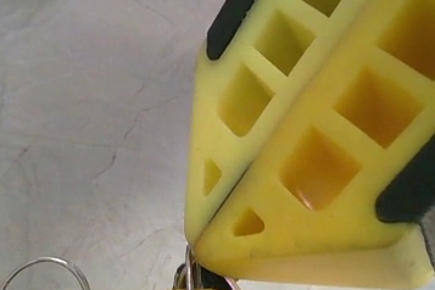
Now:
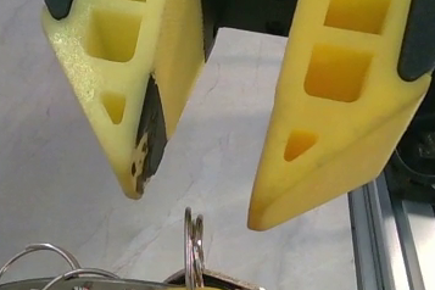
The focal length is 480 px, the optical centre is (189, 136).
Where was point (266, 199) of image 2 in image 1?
moved
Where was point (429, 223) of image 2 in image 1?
out of view
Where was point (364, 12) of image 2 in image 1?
moved
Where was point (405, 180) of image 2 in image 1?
out of view
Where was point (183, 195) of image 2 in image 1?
hidden
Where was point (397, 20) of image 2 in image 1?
moved
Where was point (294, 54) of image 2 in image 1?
moved
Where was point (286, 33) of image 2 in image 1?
moved
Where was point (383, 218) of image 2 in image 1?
out of view
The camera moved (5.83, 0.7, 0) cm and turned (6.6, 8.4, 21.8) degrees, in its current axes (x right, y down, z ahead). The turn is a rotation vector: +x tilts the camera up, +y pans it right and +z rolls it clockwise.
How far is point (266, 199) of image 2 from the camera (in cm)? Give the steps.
Same point in image 1: it moved, so can't triangulate
Estimated depth ≈ 8.3 cm
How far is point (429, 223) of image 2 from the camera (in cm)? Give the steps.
Same point in image 1: out of view, so can't triangulate
Estimated depth ≈ 33.1 cm
